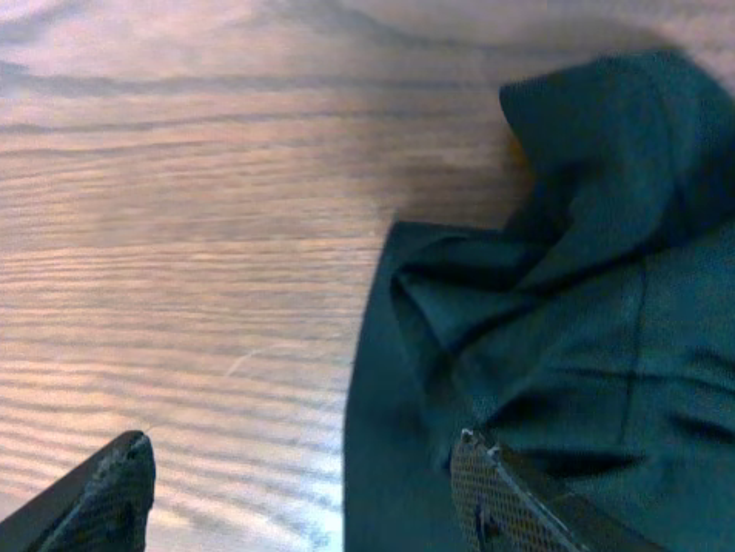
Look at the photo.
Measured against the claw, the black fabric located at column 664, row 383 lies right.
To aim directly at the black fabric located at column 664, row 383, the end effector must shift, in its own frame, down.
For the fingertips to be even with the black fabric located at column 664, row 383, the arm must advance 0.069 m.
